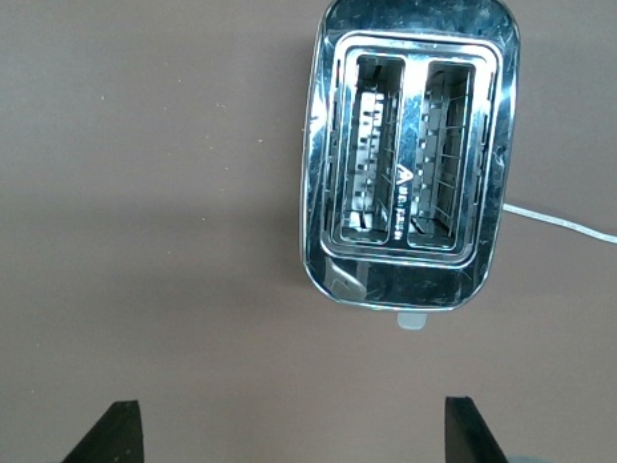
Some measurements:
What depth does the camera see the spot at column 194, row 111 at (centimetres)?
approx. 56.9 centimetres
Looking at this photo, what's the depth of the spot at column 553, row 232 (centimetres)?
approx. 56.2 centimetres
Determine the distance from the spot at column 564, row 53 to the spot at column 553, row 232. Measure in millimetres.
approx. 192 millimetres
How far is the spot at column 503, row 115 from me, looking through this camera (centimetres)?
approx. 37.2 centimetres
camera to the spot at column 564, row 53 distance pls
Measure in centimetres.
approx. 52.9 centimetres
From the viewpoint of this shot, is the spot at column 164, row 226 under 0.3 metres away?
no
